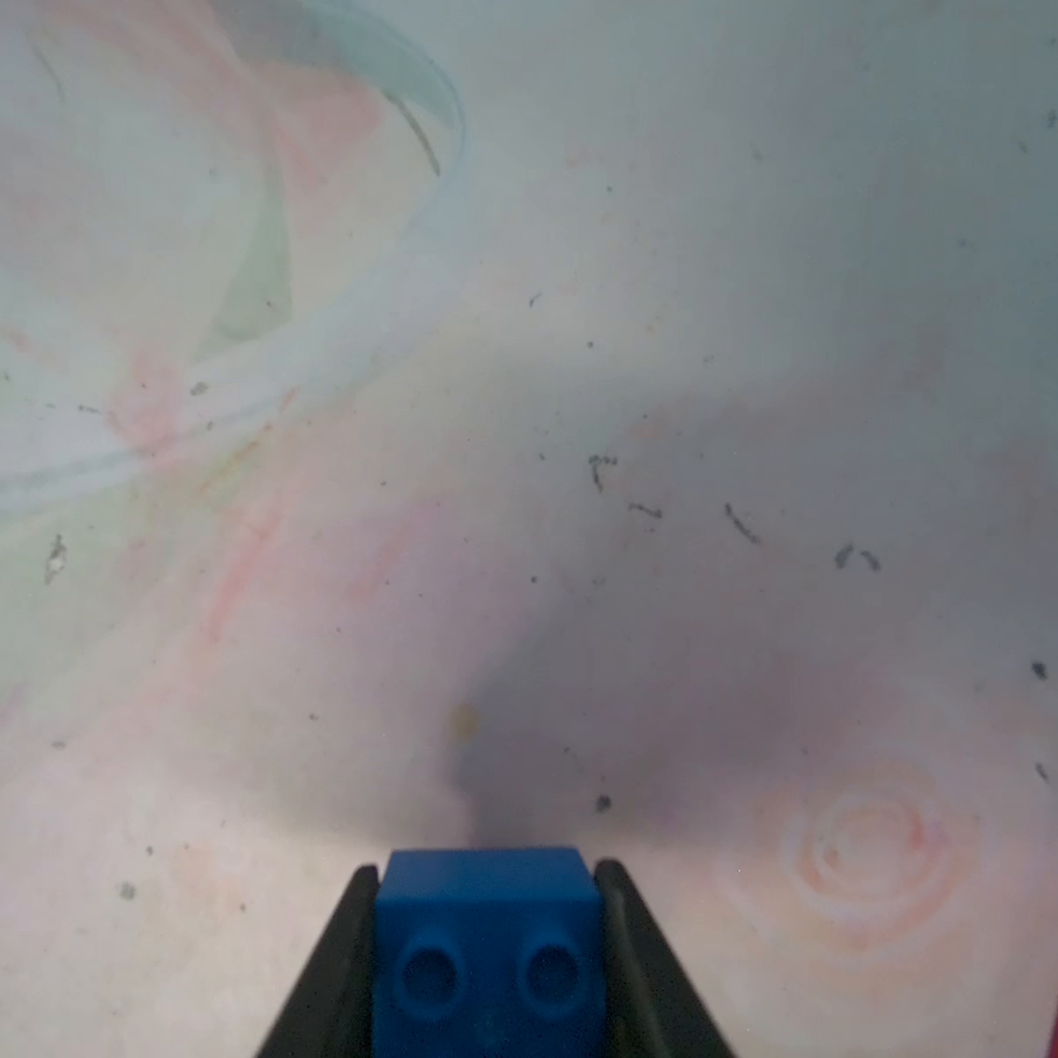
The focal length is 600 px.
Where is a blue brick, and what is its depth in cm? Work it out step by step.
Location: (492, 982)
Edge pixels: (376, 953), (601, 953)
Size in pixels = 601 - 376 = 225 px
Physical size ~ 2.9 cm
Depth = focal length * physical size / size in pixels = 600 * 2.9 / 225 = 7.7 cm
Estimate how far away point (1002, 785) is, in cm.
12.0
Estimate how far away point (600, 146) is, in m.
0.115
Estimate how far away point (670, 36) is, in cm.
11.5
